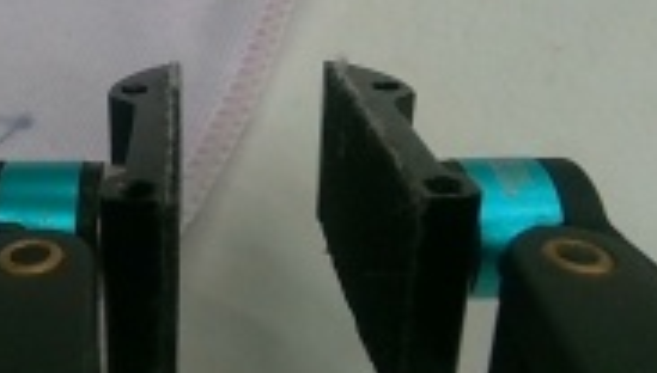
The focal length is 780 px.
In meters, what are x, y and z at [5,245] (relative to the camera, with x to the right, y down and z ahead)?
(-0.029, 0.006, 0.067)

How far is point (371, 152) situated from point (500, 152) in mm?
58

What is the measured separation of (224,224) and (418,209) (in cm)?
4.8

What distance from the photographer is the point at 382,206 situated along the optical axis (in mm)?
84

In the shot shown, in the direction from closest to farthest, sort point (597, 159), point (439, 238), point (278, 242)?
point (439, 238)
point (278, 242)
point (597, 159)

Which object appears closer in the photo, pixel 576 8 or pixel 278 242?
pixel 278 242

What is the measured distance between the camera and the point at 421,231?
0.250 ft

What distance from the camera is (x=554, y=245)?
0.248 feet

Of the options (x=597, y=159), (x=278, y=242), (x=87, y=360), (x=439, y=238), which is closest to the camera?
(x=87, y=360)

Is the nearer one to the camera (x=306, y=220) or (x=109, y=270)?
(x=109, y=270)

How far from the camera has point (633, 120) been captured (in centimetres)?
14.5

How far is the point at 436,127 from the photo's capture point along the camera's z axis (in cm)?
14.0

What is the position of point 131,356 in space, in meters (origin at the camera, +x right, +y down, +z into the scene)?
(-0.019, 0.016, 0.075)

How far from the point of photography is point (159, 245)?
7.2cm

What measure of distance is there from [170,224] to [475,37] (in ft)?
0.30

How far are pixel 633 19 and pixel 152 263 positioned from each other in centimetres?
11.5

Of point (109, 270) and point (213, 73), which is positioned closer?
point (109, 270)

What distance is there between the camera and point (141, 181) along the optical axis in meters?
0.07

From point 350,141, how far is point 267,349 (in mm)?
42

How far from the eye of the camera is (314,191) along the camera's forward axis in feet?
0.40

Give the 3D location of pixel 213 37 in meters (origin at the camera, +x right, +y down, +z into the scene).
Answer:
(-0.019, -0.025, 0.127)

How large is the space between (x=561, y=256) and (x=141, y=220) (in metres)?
0.04

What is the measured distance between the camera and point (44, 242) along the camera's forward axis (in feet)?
0.22
